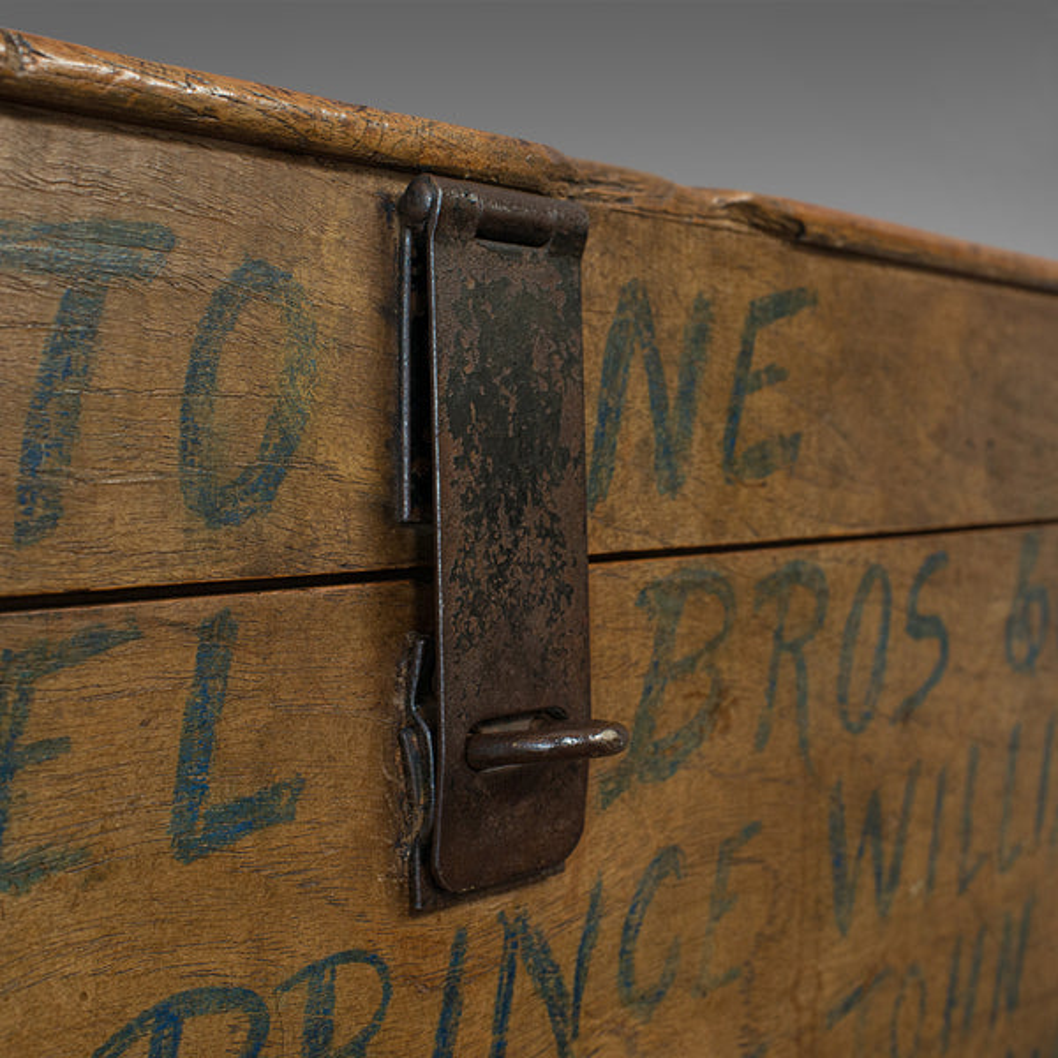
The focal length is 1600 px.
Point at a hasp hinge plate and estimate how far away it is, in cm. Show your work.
Pixel: (498, 531)
Opposite edges: (487, 187), (498, 886)
Apparent span = √((498 - 487)² + (886 - 187)²) = 699 px
Physical span ≈ 13.2 cm
Distance from the camera = focal length × physical span / apparent span = 1600 × 13.2 / 699 = 30.2 cm
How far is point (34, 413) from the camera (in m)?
0.26
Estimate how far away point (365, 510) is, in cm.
29.7
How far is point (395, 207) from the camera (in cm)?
29.6
